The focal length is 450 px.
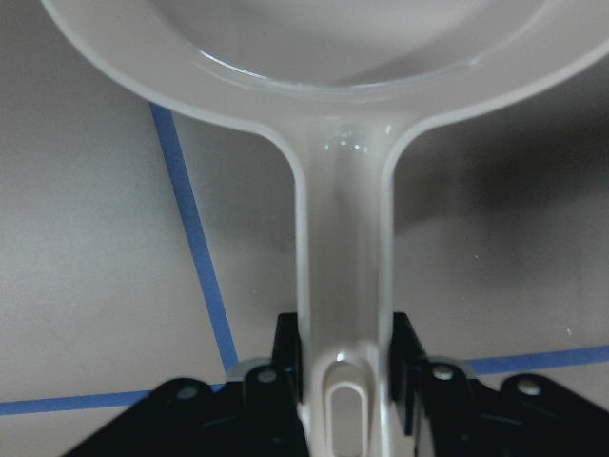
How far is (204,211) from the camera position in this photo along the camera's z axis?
227mm

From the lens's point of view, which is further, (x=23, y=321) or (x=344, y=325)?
(x=23, y=321)

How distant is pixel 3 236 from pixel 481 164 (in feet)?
0.829

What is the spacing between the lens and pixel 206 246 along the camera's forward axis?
23.2cm

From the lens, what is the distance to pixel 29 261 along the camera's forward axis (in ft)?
0.806

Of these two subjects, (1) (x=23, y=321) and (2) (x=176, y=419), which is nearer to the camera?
(2) (x=176, y=419)

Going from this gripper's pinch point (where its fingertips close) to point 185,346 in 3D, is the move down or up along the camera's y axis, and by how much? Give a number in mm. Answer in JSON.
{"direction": "down", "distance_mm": 29}

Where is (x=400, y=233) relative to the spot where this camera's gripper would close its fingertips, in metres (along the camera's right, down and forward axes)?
(0.032, -0.035, 0.061)

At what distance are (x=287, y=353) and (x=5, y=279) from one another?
20.9 centimetres

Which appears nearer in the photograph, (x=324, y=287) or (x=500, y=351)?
(x=324, y=287)

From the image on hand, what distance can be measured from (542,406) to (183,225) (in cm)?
18.2

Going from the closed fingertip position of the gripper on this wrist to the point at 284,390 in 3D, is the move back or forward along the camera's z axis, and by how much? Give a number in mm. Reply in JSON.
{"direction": "back", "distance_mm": 55}

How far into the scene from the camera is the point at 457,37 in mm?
177

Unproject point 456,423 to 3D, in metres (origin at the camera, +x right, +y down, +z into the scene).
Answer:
(0.027, 0.036, 0.083)

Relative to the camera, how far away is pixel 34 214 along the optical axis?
0.775 feet

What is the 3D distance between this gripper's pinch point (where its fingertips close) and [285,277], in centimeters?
7.9

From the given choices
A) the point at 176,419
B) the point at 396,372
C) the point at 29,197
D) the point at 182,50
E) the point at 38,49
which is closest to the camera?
the point at 176,419

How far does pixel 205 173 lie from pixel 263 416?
0.155 meters

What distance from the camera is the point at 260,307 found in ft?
0.790

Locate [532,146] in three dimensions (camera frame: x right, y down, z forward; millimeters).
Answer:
(100, -37, 202)

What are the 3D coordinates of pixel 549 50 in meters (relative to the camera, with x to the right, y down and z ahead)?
(0.082, -0.061, 0.153)

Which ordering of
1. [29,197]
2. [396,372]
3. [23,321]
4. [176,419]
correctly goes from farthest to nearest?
1. [23,321]
2. [29,197]
3. [396,372]
4. [176,419]

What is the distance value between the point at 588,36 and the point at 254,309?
7.42 inches

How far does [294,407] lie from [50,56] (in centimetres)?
20.4

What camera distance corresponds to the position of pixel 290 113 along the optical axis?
0.154 m

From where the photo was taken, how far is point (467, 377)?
4.30 inches

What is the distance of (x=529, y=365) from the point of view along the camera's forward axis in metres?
0.236
